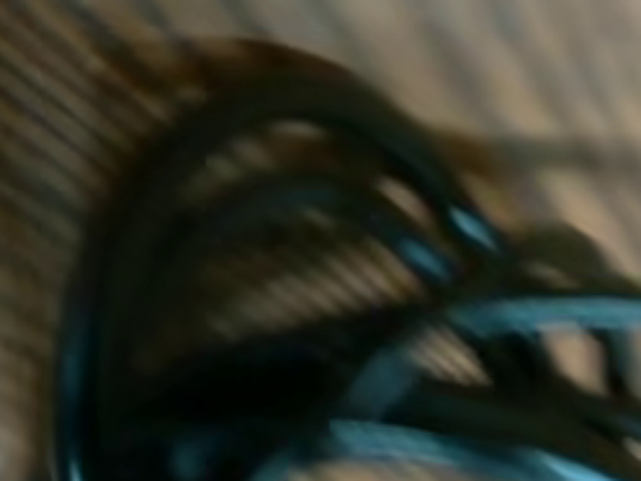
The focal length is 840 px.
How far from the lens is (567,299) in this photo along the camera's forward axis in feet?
0.353

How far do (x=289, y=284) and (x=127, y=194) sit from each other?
2.3 centimetres

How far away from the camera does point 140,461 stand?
0.327ft

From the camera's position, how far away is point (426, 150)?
0.091 m

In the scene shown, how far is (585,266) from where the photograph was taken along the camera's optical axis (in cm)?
11.6

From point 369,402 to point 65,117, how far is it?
0.049 m

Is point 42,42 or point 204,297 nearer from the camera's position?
point 42,42

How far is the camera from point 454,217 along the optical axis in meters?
0.097

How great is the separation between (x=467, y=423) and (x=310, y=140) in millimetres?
40

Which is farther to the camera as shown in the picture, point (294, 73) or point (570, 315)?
point (570, 315)

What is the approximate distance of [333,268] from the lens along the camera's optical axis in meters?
0.097

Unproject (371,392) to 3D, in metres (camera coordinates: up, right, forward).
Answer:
(-0.018, 0.006, 0.100)

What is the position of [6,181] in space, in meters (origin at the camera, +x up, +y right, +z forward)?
(0.006, -0.029, 0.076)

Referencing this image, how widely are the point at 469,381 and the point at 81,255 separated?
0.050 m

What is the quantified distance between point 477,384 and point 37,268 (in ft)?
0.180

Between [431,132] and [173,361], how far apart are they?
39mm

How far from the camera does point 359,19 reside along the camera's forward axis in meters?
0.079

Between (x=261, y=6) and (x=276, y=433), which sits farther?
(x=276, y=433)

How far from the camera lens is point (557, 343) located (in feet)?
0.416

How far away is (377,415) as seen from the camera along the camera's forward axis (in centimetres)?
10.0

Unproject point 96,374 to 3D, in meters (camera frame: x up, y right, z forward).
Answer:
(-0.015, -0.025, 0.091)
